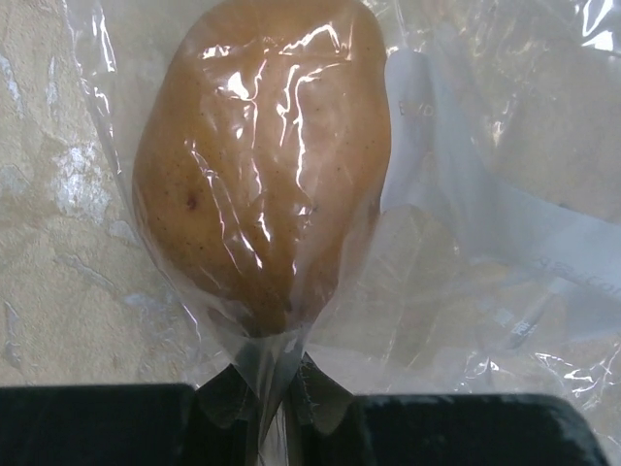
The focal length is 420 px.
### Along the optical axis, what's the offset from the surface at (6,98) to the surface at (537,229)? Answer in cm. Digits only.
4.0

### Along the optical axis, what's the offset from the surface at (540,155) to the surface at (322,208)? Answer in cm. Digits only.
-6.0

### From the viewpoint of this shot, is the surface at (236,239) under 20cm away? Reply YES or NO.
YES

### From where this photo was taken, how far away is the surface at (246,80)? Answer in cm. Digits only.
9.1

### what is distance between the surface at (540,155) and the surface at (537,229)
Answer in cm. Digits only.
2.7

